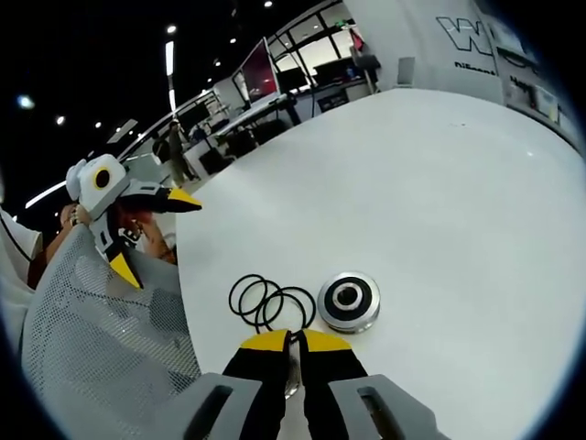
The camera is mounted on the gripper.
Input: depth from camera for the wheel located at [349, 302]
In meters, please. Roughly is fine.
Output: 0.12 meters
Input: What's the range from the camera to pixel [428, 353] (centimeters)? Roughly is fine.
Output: 8 centimeters
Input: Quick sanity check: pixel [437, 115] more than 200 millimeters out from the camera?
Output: yes
